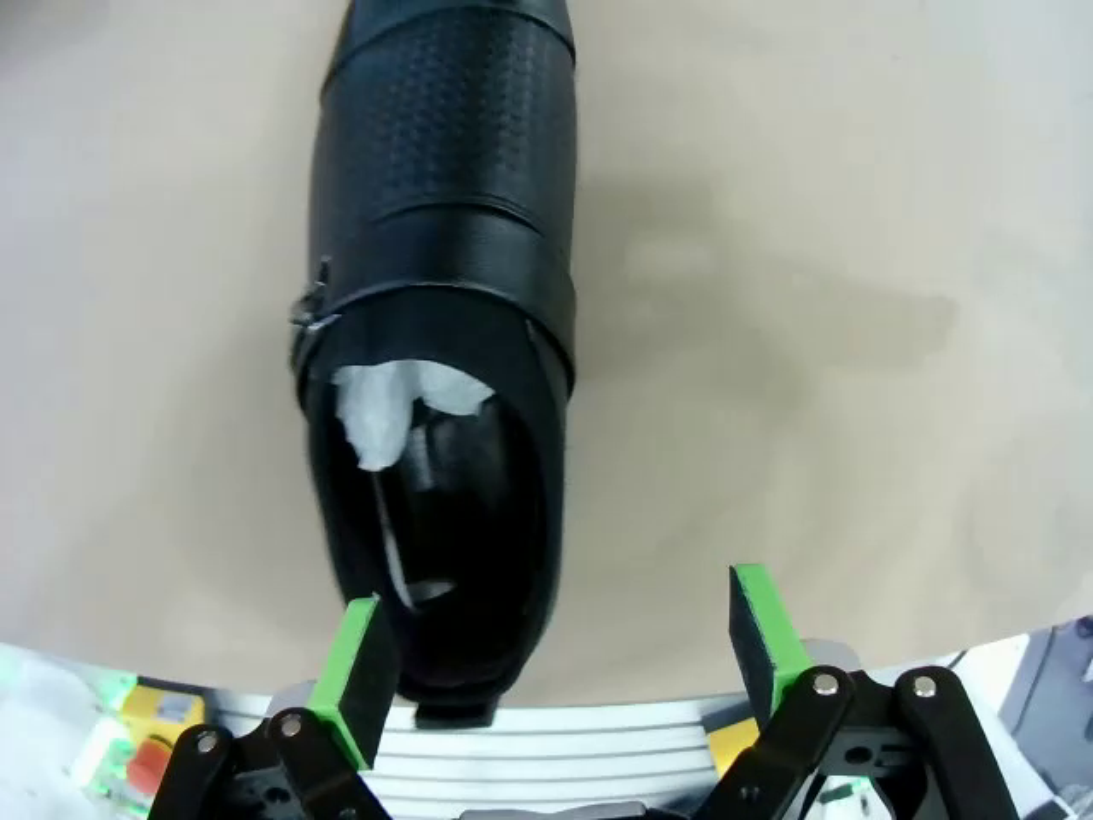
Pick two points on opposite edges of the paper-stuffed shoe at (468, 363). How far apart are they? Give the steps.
True span ~ 7.3 cm
Edges: (291, 362), (572, 364)
Apparent span = sqrt((572 - 291)**2 + (364 - 362)**2) = 281 px
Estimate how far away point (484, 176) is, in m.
0.148
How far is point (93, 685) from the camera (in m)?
0.414
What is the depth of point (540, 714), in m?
0.441
